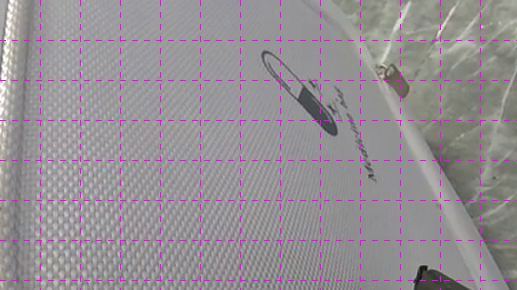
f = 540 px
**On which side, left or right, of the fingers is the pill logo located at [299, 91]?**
right

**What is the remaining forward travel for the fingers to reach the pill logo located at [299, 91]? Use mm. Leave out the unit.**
90

